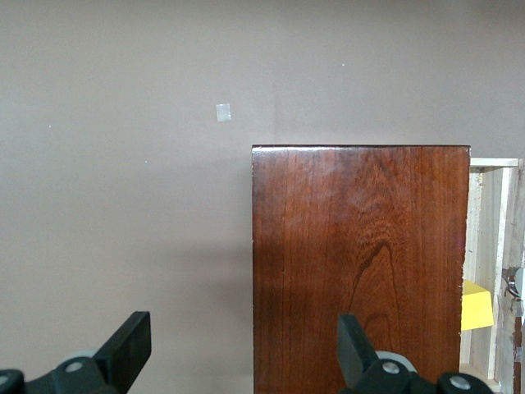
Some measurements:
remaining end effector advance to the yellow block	9.9 inches.
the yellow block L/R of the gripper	Right.
